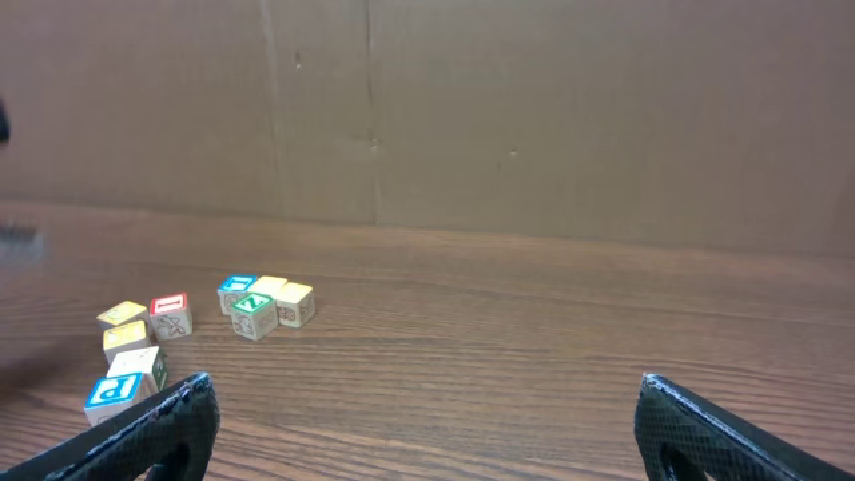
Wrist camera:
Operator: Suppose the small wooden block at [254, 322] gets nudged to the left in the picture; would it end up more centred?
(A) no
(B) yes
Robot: (A) no
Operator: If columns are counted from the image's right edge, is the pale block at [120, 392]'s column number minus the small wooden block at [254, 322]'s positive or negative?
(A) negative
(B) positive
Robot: (B) positive
